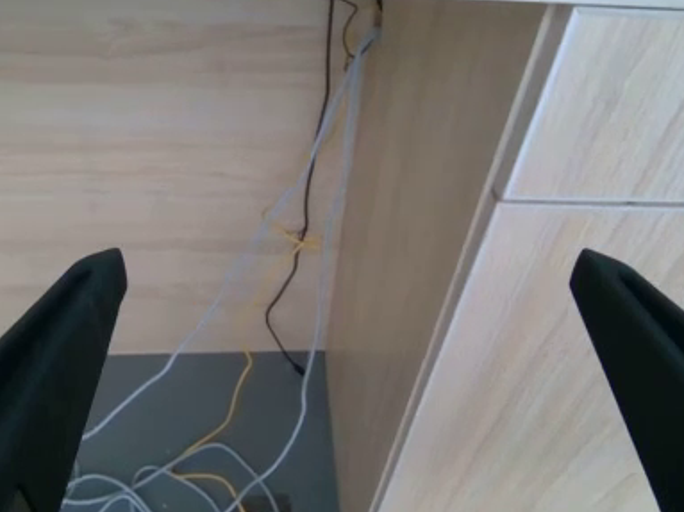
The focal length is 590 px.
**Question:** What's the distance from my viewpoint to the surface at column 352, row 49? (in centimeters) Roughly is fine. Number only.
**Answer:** 81

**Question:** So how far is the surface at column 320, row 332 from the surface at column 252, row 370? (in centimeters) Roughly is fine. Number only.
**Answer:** 16

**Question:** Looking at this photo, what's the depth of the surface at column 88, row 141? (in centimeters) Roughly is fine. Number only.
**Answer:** 89

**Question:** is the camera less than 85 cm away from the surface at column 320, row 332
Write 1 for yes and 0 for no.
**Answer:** 0

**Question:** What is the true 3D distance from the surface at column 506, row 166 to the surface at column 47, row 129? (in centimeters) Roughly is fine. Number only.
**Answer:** 73

